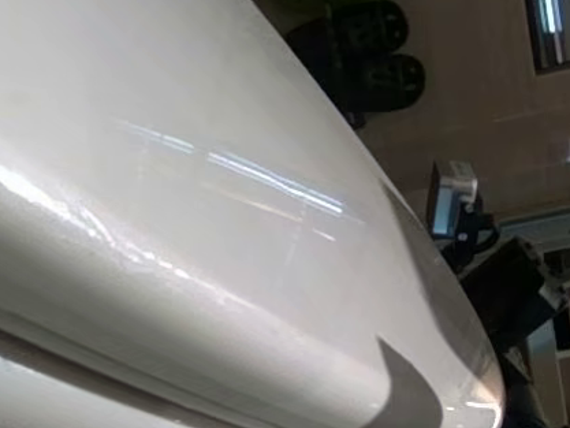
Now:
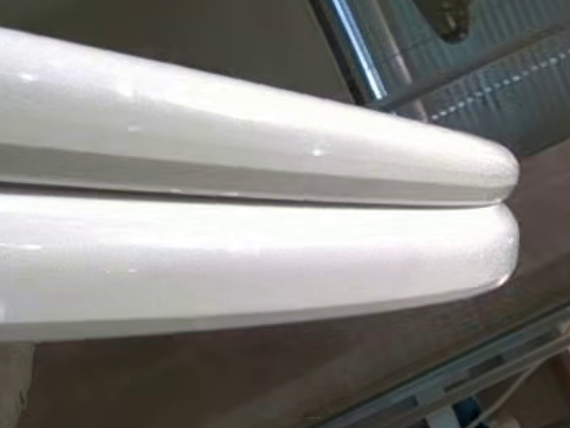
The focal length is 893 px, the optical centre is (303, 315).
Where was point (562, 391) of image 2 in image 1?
out of view
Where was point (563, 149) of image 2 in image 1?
out of view
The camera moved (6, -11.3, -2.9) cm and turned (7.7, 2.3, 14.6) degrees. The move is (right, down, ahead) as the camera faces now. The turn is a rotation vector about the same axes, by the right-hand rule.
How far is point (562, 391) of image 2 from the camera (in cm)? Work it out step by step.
In image 1: out of view, so can't triangulate
Depth ≈ 156.8 cm
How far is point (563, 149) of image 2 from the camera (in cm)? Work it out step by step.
In image 1: out of view, so can't triangulate
Depth ≈ 175.9 cm
